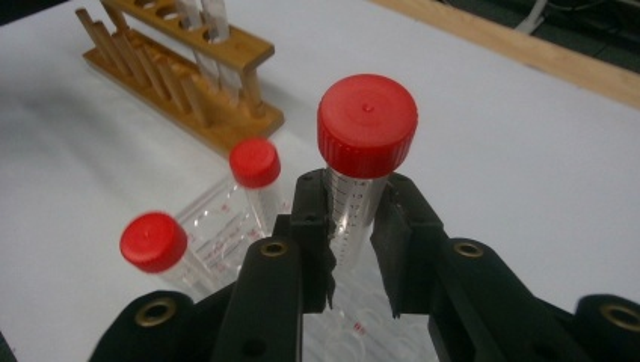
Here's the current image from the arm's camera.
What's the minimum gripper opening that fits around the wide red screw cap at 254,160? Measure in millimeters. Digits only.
19
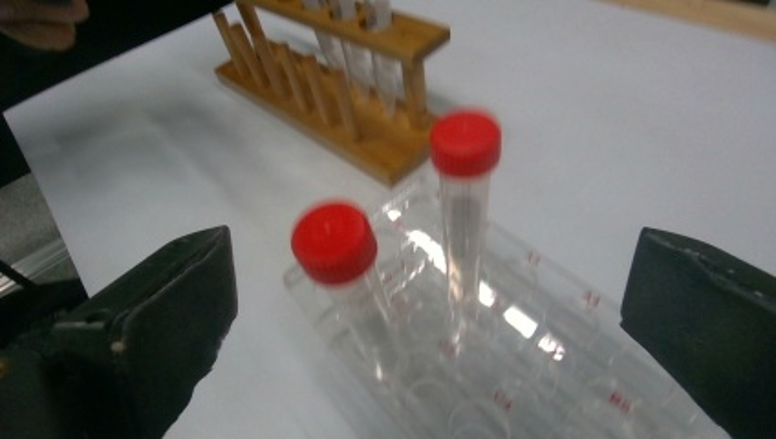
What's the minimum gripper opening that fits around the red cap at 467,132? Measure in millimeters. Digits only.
20
